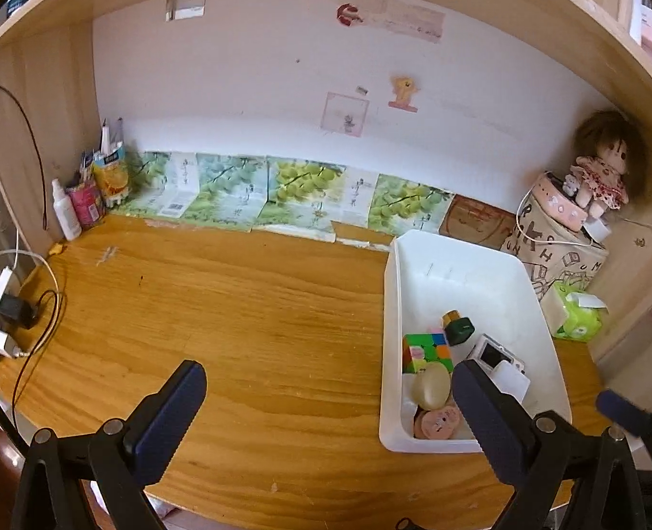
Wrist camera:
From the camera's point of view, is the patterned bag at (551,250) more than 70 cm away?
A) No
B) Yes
A
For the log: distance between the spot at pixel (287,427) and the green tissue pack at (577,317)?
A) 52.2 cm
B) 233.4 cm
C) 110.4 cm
A
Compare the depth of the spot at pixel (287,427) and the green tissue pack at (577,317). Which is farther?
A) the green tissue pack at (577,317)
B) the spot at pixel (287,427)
A
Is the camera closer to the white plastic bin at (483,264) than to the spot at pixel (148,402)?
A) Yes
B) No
B
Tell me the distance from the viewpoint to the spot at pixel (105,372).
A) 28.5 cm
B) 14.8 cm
A
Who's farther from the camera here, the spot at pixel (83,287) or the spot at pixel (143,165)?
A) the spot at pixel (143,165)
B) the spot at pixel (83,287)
A
